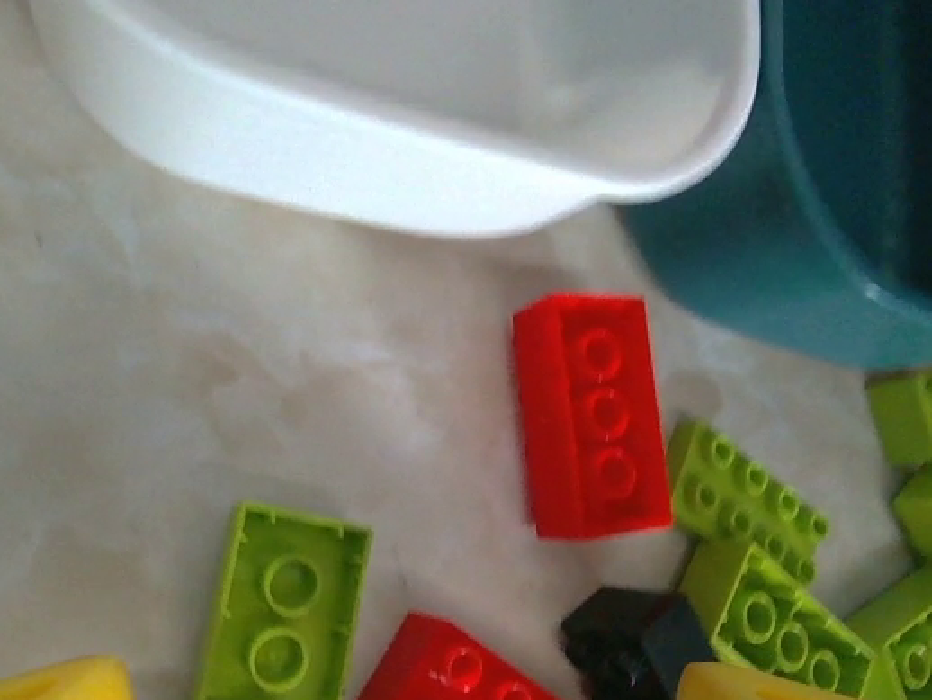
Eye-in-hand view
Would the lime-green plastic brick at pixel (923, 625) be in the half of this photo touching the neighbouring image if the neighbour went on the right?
yes
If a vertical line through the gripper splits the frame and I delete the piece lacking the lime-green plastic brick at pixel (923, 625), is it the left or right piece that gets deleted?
left
